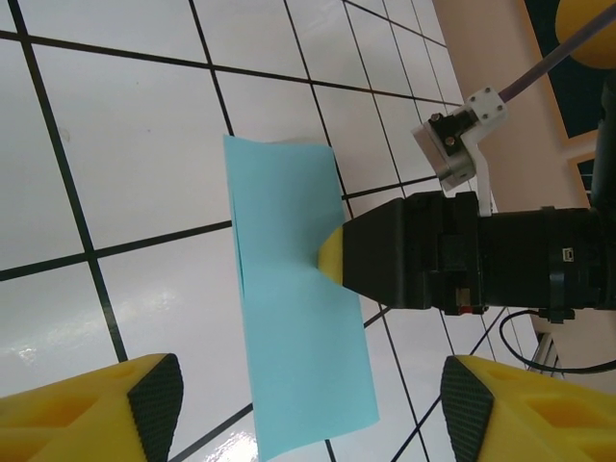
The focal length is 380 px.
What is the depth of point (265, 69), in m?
0.28
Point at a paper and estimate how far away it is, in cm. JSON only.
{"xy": [309, 363], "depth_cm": 24.4}
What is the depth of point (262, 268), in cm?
23.4
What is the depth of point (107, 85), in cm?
18.9
